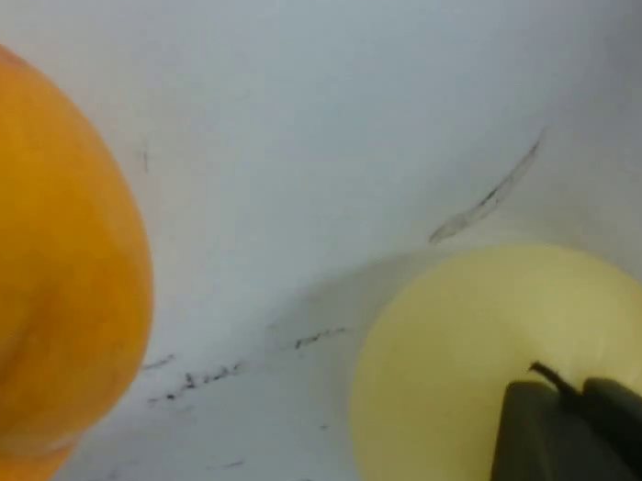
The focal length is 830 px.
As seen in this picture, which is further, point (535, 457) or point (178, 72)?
point (178, 72)

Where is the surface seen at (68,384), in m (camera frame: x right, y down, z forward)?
(-0.031, 0.018, 0.100)

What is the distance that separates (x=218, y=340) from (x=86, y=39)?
0.193 feet

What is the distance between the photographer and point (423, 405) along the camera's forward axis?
12.9cm

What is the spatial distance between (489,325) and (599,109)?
1.77 inches

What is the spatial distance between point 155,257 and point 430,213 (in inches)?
1.97

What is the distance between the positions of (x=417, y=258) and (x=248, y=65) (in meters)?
0.04

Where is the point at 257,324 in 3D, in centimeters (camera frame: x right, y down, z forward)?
(-1.2, 1.5, 15.2)

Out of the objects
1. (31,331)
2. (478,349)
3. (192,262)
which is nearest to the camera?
(31,331)

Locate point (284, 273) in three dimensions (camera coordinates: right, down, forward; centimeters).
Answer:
(-0.7, 0.6, 15.0)

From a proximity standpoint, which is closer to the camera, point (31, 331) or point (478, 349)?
point (31, 331)

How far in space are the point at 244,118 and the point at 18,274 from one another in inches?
2.51

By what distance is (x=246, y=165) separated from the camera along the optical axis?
14.7cm

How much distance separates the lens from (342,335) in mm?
153

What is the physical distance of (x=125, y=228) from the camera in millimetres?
108

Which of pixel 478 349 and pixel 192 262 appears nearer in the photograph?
pixel 478 349

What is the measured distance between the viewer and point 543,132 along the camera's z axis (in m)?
0.15

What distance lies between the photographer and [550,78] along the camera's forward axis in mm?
146

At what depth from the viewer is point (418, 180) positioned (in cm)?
14.8

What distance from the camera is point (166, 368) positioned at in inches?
6.01

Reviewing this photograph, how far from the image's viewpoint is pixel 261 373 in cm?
15.3

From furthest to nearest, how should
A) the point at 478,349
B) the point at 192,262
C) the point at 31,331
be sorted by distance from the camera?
the point at 192,262 > the point at 478,349 > the point at 31,331

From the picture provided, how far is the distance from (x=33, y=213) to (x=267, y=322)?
0.217 ft
